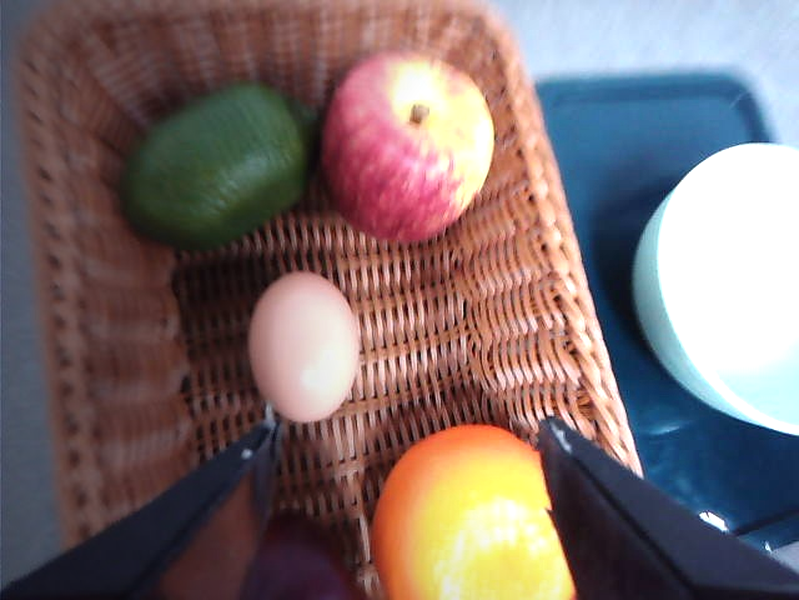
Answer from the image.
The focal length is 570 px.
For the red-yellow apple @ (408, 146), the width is 67 millimetres.
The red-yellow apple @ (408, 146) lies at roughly 209 millimetres from the camera.
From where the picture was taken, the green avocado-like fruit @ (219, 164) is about 207 millimetres away.
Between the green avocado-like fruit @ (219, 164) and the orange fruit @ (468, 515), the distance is 154 millimetres.
